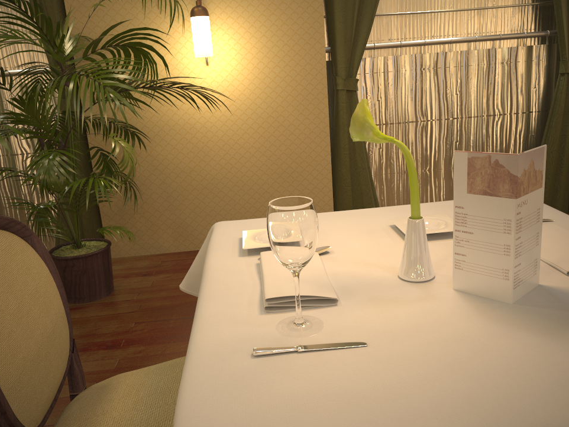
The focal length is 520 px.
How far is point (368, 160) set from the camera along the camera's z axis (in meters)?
3.81

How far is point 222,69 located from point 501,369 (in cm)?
308

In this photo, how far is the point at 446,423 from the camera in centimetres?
65

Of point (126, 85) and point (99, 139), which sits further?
point (99, 139)

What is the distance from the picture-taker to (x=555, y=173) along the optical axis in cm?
391

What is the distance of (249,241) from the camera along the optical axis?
53.4 inches

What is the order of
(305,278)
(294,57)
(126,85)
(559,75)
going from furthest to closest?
(559,75) > (294,57) > (126,85) > (305,278)

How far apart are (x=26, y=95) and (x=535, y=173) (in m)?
2.49

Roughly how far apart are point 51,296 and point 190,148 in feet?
8.09

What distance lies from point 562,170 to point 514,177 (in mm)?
3435

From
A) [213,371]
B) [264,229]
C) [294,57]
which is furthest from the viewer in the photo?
[294,57]

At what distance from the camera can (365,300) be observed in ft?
3.31

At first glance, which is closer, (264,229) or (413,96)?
(264,229)

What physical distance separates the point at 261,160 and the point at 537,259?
279 centimetres

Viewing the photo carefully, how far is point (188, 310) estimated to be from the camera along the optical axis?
9.23ft

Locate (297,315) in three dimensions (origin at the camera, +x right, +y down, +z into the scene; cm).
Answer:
(2, 18, 92)

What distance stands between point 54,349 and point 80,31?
2754 millimetres

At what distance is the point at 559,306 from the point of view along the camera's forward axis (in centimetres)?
93

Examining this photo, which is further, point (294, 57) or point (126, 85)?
point (294, 57)

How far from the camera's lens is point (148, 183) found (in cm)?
365

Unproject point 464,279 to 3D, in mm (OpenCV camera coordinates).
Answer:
(346, 127, 1009)

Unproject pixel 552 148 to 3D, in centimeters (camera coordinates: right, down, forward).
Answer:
(196, -48, 384)

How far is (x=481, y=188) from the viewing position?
0.94m
